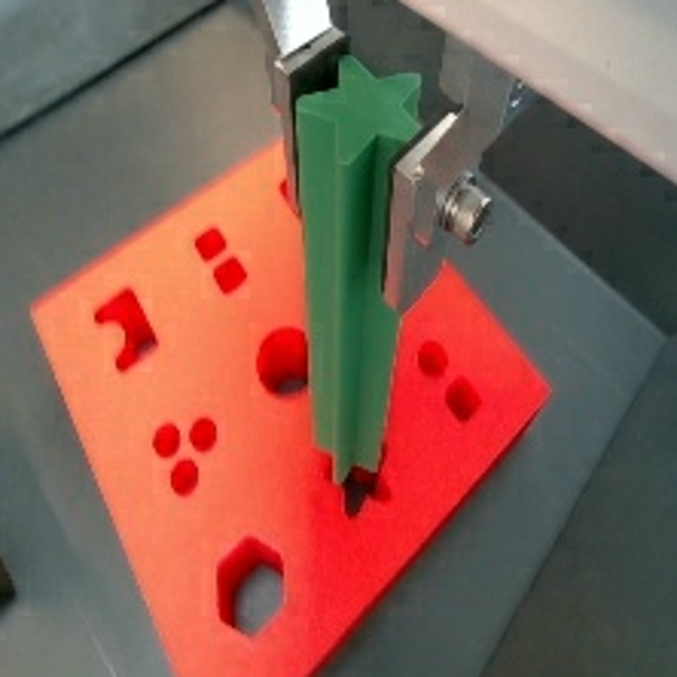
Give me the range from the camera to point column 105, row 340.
28.9 centimeters
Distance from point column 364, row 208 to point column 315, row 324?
4.8 centimeters
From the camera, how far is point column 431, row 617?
28.1 centimeters
